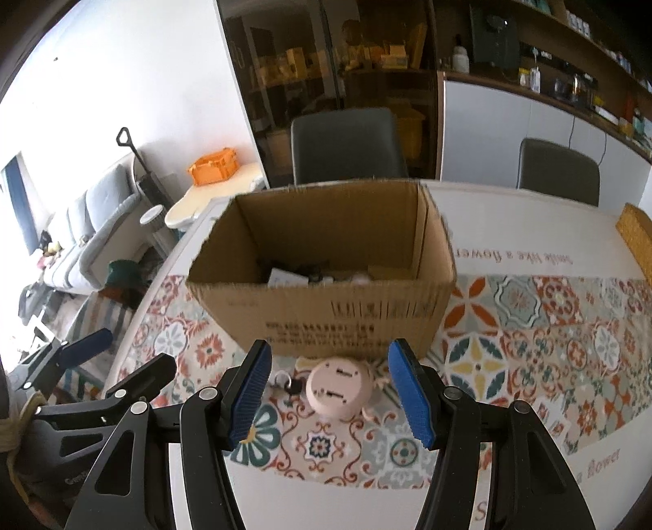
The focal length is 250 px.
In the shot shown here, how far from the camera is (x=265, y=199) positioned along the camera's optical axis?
0.970 feet

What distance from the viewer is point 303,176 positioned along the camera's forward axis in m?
0.85

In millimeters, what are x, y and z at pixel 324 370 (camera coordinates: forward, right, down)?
(260, -6, 97)

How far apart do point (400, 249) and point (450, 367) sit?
0.17 m

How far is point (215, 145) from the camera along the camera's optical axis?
1.37m

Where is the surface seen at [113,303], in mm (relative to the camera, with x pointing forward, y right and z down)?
(412, -490, 52)

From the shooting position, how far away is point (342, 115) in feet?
2.40

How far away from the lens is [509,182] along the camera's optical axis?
854 mm

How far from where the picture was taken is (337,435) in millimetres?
239

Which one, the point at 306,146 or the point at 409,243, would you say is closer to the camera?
the point at 409,243

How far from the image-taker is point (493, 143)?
2.465 ft

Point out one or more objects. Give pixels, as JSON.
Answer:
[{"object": "tiled mat", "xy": [549, 326]}, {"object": "sofa", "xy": [90, 228]}, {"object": "small black key ring", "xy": [287, 385]}]

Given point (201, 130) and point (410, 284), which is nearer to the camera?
point (410, 284)

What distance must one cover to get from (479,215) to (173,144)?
1905 mm

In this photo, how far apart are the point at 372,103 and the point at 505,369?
1.14 metres

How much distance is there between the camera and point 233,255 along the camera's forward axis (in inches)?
11.56

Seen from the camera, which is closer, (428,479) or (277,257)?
(428,479)

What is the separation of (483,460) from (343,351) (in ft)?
0.70
